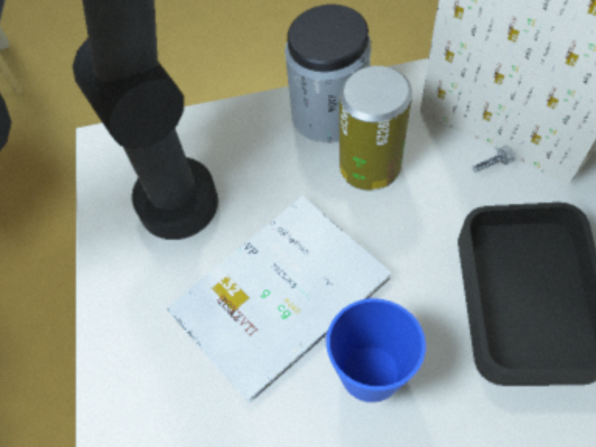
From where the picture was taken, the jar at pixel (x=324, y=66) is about 62.3 cm away.
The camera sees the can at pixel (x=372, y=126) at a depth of 59.4 cm.
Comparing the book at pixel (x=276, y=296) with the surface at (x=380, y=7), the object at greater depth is the surface at (x=380, y=7).
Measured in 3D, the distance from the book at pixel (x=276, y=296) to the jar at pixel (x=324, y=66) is 22.8 cm.
